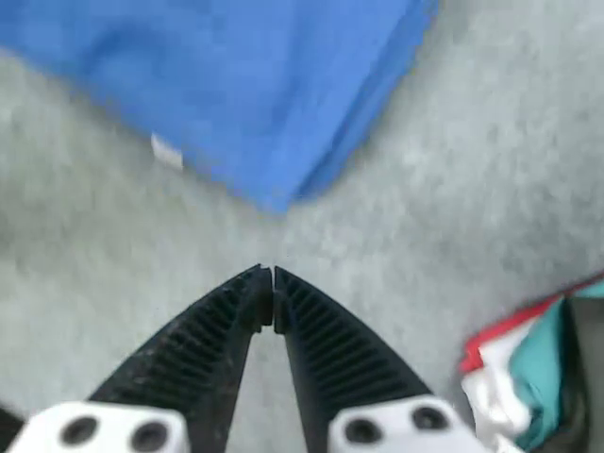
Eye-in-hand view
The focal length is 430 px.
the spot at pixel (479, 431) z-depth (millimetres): 214
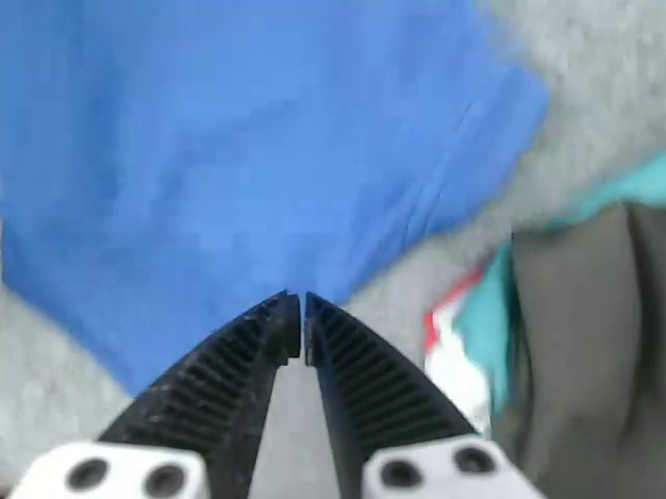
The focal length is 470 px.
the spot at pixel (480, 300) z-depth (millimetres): 170
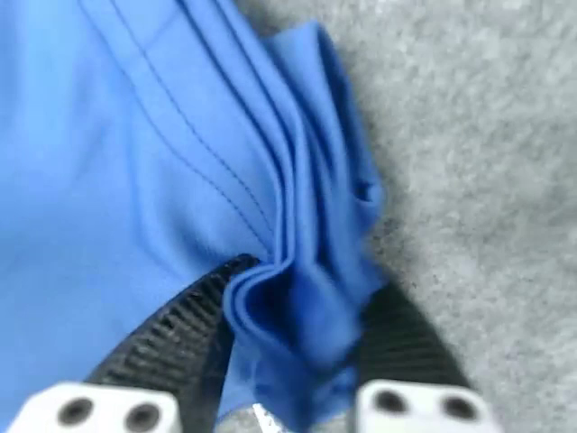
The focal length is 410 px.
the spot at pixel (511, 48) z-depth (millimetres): 88
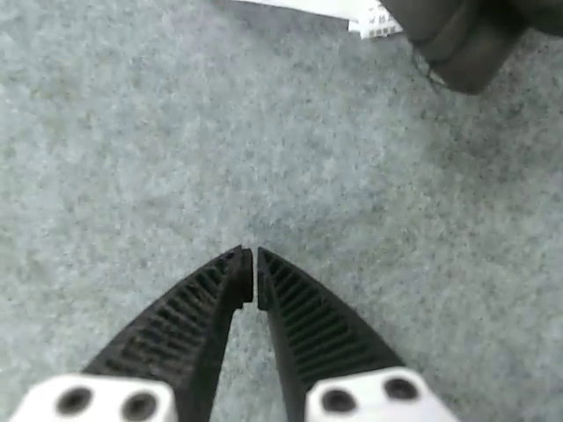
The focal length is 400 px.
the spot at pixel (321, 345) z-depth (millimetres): 90
